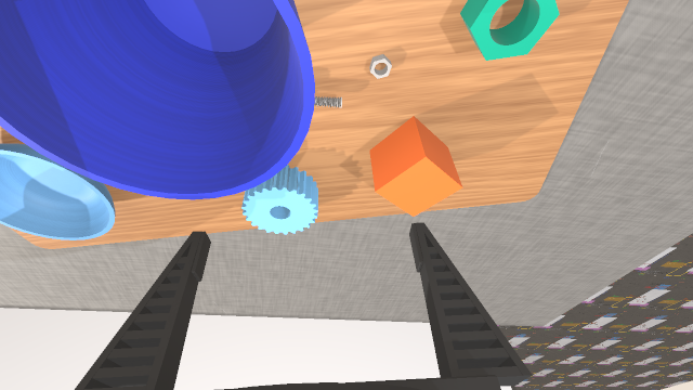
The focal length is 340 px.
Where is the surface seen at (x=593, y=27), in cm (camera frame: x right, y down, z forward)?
(12.0, -8.1, 16.6)

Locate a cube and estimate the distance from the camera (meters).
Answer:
(414,168), 0.182 meters

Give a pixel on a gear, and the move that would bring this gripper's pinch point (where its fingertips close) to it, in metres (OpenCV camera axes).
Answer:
(286, 194), offset (-0.024, -0.015, 0.082)

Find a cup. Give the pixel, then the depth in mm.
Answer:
(158, 90), 139 mm

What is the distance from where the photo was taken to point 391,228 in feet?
0.933

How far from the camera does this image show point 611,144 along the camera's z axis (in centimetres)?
22.5

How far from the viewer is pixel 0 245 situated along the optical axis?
10.98 inches

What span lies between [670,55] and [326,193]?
0.209 m

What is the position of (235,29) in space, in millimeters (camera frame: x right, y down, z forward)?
(-50, -75, 156)

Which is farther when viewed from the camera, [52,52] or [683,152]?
[683,152]

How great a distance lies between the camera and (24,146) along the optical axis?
185mm

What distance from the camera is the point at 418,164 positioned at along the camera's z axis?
0.590 feet

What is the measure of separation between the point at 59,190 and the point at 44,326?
37.7 cm

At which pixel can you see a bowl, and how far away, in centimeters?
[51,197], 23.1 centimeters

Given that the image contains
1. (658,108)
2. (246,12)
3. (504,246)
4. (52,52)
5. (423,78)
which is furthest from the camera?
(504,246)

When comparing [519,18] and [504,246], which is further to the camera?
[504,246]

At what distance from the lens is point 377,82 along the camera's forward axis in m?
0.183

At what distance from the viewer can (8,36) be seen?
0.095 metres

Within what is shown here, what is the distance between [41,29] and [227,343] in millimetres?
485

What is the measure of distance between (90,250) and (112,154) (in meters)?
0.227

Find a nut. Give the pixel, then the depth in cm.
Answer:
(384, 69), 17.6 cm

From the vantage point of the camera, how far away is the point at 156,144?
12.8cm
